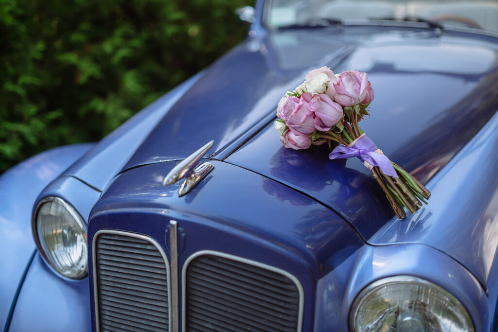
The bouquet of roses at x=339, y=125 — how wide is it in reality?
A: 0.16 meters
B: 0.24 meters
A: 0.16 meters
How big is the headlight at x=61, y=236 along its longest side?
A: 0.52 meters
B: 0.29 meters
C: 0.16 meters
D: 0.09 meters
C: 0.16 meters
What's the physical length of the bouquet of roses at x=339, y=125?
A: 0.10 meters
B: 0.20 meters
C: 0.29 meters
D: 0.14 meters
C: 0.29 meters
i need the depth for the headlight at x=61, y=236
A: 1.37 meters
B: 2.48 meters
A: 1.37 meters
